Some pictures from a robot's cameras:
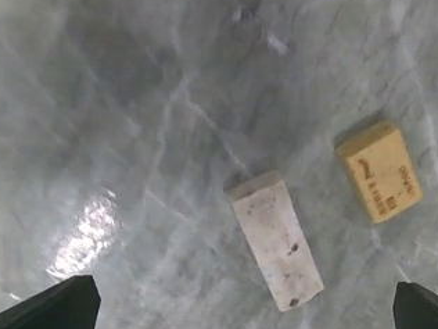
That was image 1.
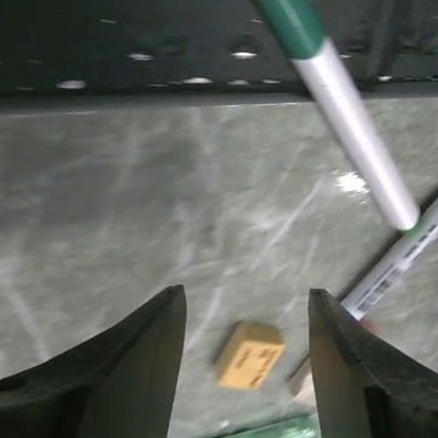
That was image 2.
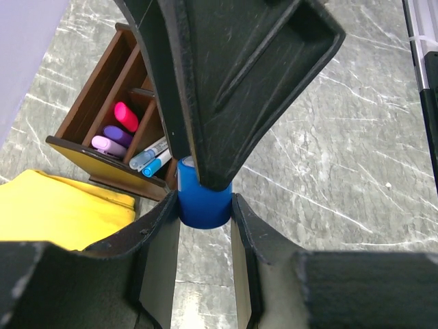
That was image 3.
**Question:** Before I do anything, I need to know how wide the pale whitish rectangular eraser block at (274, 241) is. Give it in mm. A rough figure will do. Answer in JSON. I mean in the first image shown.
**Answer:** {"value_mm": 19}

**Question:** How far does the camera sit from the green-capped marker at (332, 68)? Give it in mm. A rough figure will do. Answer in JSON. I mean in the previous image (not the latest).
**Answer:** {"value_mm": 151}

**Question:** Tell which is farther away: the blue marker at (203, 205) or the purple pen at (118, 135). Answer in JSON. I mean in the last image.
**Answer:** {"value": "purple pen"}

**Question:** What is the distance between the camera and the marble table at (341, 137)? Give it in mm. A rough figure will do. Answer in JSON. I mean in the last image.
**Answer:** {"value_mm": 442}

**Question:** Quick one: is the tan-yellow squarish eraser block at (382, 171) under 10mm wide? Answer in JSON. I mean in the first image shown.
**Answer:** {"value": false}

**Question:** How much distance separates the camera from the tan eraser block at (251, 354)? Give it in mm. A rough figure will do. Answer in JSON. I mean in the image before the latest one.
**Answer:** {"value_mm": 220}

